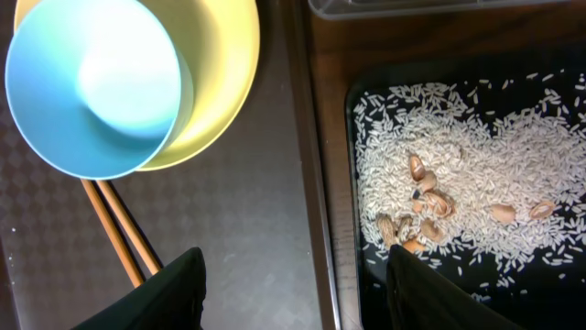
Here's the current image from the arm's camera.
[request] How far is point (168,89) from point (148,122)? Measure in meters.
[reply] 0.030 metres.
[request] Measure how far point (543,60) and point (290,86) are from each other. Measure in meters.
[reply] 0.176 metres.
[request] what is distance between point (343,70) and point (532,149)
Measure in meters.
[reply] 0.145 metres.
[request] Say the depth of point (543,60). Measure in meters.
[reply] 0.203 metres.
